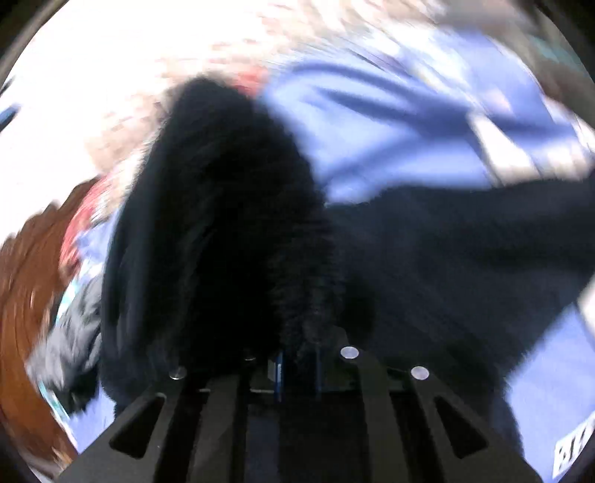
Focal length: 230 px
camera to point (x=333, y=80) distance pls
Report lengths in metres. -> 0.249m.
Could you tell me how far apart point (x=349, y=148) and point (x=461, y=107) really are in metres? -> 0.168m.
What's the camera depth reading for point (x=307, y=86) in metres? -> 0.273m.
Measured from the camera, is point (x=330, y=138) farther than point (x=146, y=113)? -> No.
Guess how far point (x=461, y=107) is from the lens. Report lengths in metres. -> 0.187m.
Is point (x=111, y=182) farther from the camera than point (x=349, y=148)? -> Yes.
